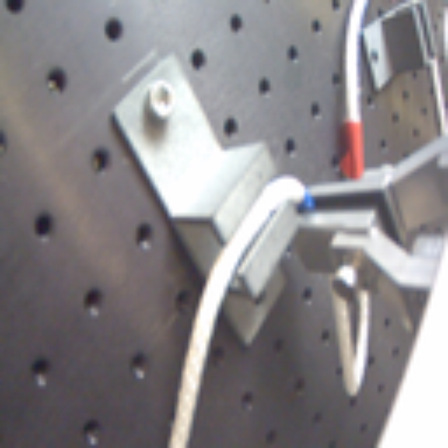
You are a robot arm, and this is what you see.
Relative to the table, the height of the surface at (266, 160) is 0.028m.
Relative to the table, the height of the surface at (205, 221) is 0.024m.
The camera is 0.116m above the table.
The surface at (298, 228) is 0.029m above the table.
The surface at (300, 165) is 0.000m above the table.
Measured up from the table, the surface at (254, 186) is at 0.028m.
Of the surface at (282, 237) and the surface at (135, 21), the surface at (282, 237) is higher.
